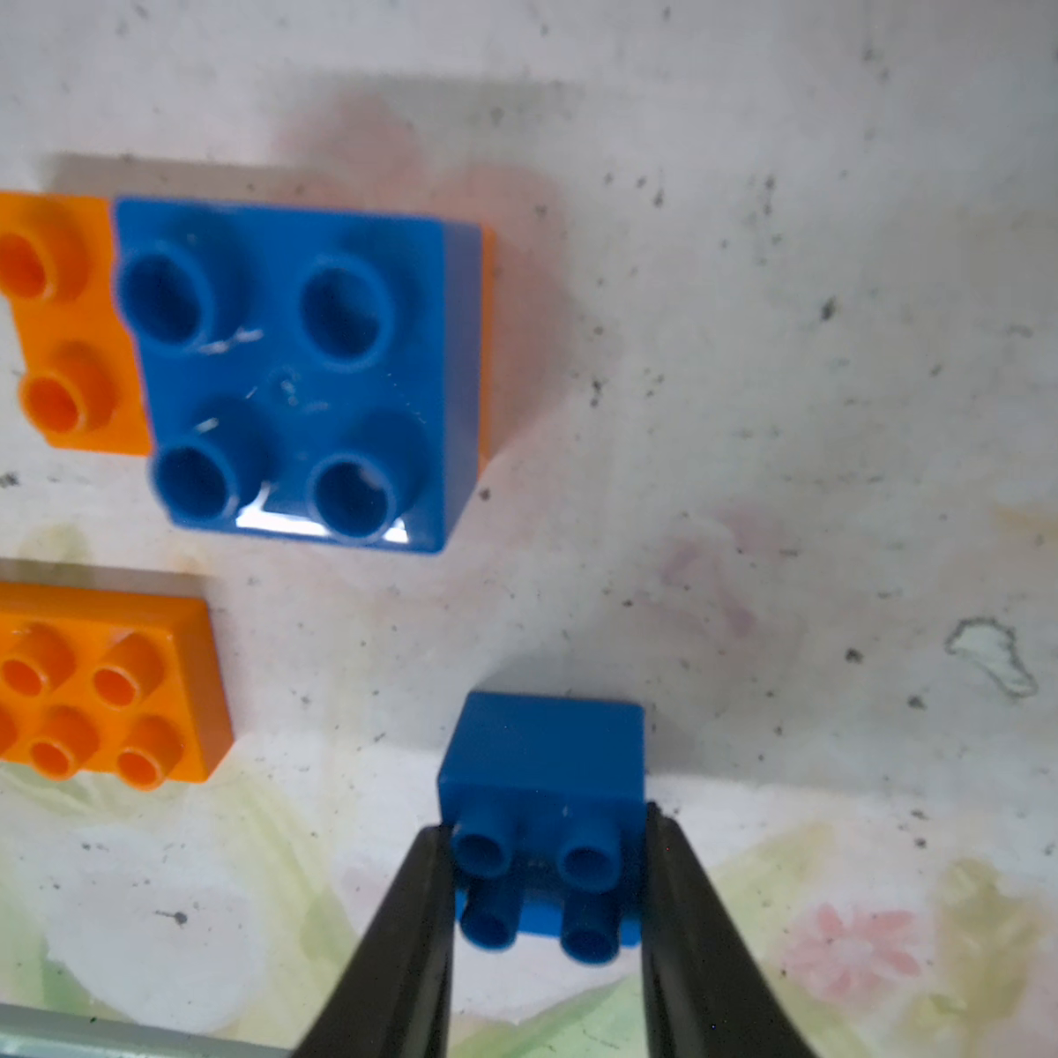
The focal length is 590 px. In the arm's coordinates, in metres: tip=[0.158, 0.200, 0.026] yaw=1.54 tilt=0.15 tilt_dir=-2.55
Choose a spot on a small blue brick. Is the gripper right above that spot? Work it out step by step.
Small blue brick: pixel (543, 805)
Where the gripper would land: (542, 856)
Gap right in the picture ≈ 0.001 m
Gap up in the picture ≈ 0.013 m
Picture right, in the arm's axes = (cos(yaw), sin(yaw)) = (cos(1.54), sin(1.54)) = (0.031, 1.000)
Picture up, in the arm's axes = (-sin(yaw), cos(yaw)) = (-1.000, 0.031)
Move = gap right · picture right + gap up · picture up = 0.001 · (0.031, 1.000) + 0.013 · (-1.000, 0.031) = (-0.013, 0.001) m
Target = tip + move = (0.158, 0.200) + (-0.013, 0.001) = (0.145, 0.201) m
Distance to move = √((-0.013)² + 0.001²) = 0.013 m
Lined up (within 0.02 m)? 0.013 < 0.02, so yes
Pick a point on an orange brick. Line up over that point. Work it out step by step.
Orange brick: pixel (54, 320)
Where the gripper would land: (542, 856)
Gap right in the picture ≈ -0.066 m
Gap up in the picture ≈ 0.075 m
Picture right, in the arm's axes = (cos(yaw), sin(yaw)) = (cos(1.54), sin(1.54)) = (0.031, 1.000)
Picture up, in the arm's axes = (-sin(yaw), cos(yaw)) = (-1.000, 0.031)
Move = gap right · picture right + gap up · picture up = -0.066 · (0.031, 1.000) + 0.075 · (-1.000, 0.031) = (-0.077, -0.064) m
Target = tip + move = (0.158, 0.200) + (-0.077, -0.064) = (0.081, 0.136) m
Distance to move = √((-0.077)² + (-0.064)²) = 0.100 m
Lined up before the move (within 0.02 m)? 0.100 ≥ 0.02, so no
